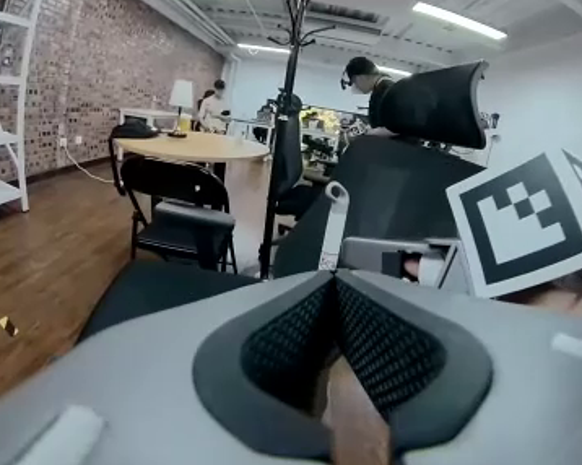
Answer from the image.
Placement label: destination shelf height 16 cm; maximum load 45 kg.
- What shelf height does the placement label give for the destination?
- The label gives a destination shelf height of 16 cm.
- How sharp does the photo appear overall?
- The photo appears somewhat soft and lacks fine detail.
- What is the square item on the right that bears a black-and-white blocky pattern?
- It is a printed fiducial marker.
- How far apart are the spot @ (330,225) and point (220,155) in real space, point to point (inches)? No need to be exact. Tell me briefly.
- Going straight from the spot @ (330,225) to point (220,155) covers 43 inches.
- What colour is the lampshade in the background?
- White
